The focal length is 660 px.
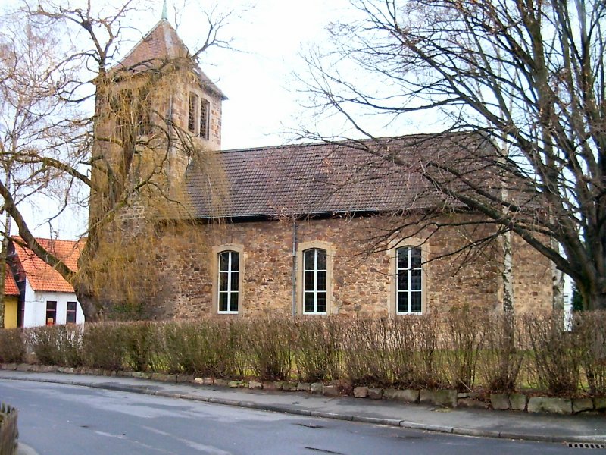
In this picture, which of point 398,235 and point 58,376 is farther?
point 58,376

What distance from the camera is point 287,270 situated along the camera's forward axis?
24.1 m

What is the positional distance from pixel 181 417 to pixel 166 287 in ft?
50.2

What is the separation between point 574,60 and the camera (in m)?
14.2

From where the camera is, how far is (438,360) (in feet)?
40.9

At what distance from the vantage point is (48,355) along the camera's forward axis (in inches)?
812

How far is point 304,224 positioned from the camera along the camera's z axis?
2403cm

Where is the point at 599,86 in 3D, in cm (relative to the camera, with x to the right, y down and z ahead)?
(654, -312, 1448)

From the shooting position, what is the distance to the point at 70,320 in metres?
42.5

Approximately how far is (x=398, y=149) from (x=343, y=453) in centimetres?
726

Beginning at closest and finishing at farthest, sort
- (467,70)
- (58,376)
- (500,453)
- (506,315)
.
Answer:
(500,453) < (506,315) < (467,70) < (58,376)

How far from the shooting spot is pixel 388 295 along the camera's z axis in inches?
886

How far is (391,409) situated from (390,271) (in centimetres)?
1084

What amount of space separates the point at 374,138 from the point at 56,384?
10680mm

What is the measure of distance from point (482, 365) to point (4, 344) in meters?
16.9

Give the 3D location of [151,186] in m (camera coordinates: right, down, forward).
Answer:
(-5.14, -1.37, 22.20)

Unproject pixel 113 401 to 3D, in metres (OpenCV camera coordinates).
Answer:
(-3.95, 3.62, 13.66)

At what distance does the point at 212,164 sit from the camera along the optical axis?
75.0ft

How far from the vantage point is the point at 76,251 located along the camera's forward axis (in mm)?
21328

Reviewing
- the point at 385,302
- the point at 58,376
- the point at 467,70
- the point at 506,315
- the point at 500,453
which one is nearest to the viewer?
the point at 500,453

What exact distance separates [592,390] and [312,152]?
656 inches

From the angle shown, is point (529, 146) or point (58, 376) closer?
point (529, 146)

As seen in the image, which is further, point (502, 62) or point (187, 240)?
point (187, 240)
